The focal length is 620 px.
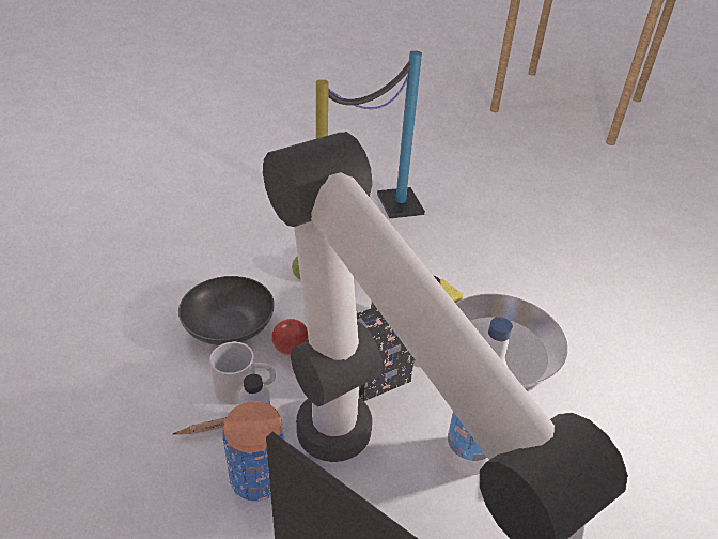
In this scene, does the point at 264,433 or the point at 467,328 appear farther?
the point at 264,433

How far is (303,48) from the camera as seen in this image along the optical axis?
2400 millimetres

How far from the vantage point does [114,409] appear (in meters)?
1.07

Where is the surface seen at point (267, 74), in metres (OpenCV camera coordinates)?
(-0.321, -0.685, 2.196)

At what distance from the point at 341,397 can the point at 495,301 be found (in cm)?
46.9

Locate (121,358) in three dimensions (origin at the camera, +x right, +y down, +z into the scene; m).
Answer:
(-0.440, 0.165, 1.159)

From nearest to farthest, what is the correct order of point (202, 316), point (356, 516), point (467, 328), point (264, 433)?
point (356, 516) < point (467, 328) < point (264, 433) < point (202, 316)

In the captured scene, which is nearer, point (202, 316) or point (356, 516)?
point (356, 516)

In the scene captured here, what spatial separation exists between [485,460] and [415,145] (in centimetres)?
108.4

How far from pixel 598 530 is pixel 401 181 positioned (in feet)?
2.93

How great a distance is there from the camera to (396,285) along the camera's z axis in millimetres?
680

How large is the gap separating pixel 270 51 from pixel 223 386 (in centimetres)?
165.5

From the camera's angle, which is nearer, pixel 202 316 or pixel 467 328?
pixel 467 328

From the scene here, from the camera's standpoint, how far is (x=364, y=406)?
3.459 ft

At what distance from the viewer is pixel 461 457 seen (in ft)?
3.22

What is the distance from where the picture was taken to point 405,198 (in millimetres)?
1572

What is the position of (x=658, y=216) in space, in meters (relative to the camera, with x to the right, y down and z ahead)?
(0.774, -0.136, 1.607)

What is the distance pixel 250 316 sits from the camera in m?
1.25

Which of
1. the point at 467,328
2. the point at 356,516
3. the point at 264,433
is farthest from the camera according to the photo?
the point at 264,433

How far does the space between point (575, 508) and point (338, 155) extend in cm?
46.1

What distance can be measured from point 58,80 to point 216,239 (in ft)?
3.51

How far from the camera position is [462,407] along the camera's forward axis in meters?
0.63

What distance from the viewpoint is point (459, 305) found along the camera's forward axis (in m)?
1.25
